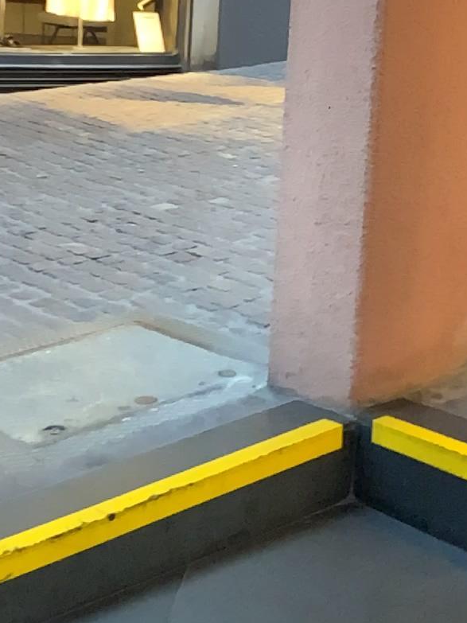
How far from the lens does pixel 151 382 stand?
3.16 m

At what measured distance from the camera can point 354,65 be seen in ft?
9.39

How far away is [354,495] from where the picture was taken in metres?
2.95

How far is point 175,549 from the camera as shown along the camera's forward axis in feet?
8.60

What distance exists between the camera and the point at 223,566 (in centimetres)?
265

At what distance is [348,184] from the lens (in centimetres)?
292

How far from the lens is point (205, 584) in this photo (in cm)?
257

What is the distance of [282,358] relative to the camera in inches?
121
